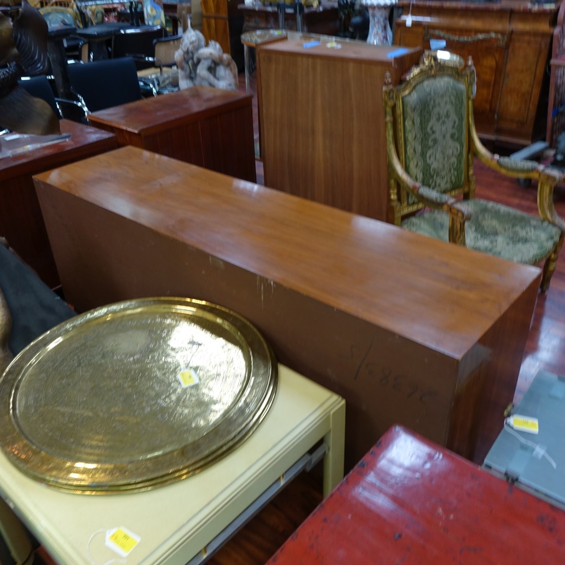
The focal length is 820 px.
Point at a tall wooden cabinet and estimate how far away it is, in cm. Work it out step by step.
Position in the image: (328, 120)
Edge pixels: (318, 40), (336, 206)
Span in pixels = √((336 − 318)² + (206 − 40)²) = 167 px
Actual span ≈ 71.3 cm
Distance from the camera = focal length × actual span / span in pixels = 820 × 71.3 / 167 = 350.1 cm
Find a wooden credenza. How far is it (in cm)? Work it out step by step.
Position in the image: (306, 289)
Edge pixels: (35, 181), (516, 374)
Span in pixels = √((516 − 35)² + (374 − 181)²) = 518 px
Actual span ≈ 143.1 cm
Distance from the camera = focal length × actual span / span in pixels = 820 × 143.1 / 518 = 226.5 cm
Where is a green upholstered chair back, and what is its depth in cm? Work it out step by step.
Position in the image: (432, 130)
Edge pixels: (419, 208), (439, 61)
Span in pixels = √((439 − 419)² + (208 − 61)²) = 148 px
Actual span ≈ 56.8 cm
Distance from the camera = focal length × actual span / span in pixels = 820 × 56.8 / 148 = 314.7 cm
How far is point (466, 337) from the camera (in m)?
1.99
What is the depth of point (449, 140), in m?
3.18
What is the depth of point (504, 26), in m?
4.44
